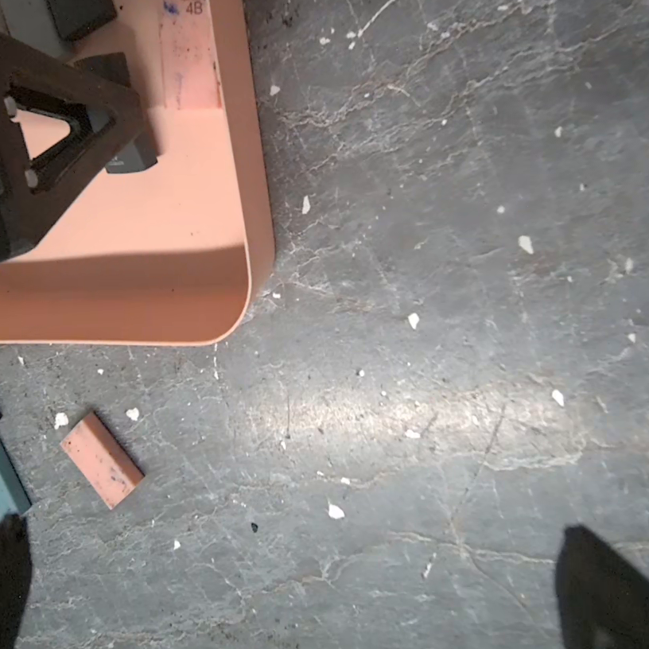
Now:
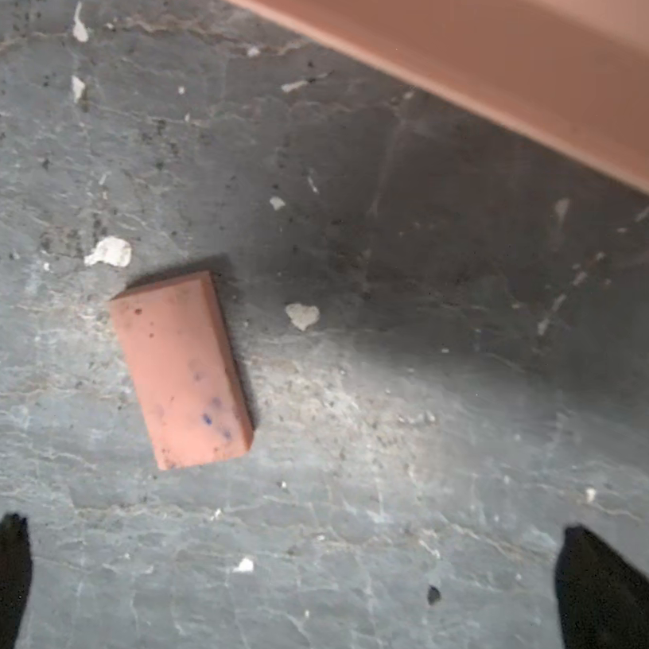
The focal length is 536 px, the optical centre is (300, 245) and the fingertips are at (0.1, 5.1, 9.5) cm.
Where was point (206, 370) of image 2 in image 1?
[102, 456]
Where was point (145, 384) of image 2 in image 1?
[88, 473]
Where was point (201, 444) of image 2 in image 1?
[117, 491]
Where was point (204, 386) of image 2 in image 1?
[105, 464]
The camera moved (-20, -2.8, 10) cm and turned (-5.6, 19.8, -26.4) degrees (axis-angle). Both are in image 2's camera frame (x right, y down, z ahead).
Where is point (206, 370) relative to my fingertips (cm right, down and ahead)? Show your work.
Match in image 1: (102, 456)
Lens distortion: small
Without the rotation = (102, 456) rotated by (5.6, -19.8, 26.4) degrees = (-221, 263)
Shift in x = -221 - 206 = -427 px
Pixels from centre = -221 - 300 = -521 px
Depth = (focal length · move right - pixels from centre · move ahead) / shift = (536 · (-20) - (-521) · 10) / (-427) = (-10720 - (-5210)) / (-427) = -5510 / (-427) = 12.9 cm
Right of the camera ≈ -2.3 cm
Down from the camera ≈ 2.8 cm
Offset = (right, down, depth) - fingertips = (-2.3, 2.8, 12.9) - (0.1, 5.1, 9.5) = (-2.4, -2.3, 3.4) cm
Between the fingers? no
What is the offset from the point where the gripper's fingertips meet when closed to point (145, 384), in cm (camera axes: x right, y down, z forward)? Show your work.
Match in image 1: (88, 473)
Lens distortion: small
Without the rotation = (88, 473) rotated by (5.6, -19.8, 26.4) degrees = (-251, 274)
Shift in x = -251 - 145 = -396 px
Pixels from centre = -251 - 300 = -551 px
Depth = (focal length · move right - pixels from centre · move ahead) / shift = (536 · (-20) - (-551) · 10) / (-396) = (-10720 - (-5510)) / (-396) = -5210 / (-396) = 13.2 cm
Right of the camera ≈ -3.8 cm
Down from the camera ≈ 3.2 cm
Offset = (right, down, depth) - fingertips = (-3.8, 3.2, 13.2) - (0.1, 5.1, 9.5) = (-3.9, -1.9, 3.7) cm
Between the fingers? no
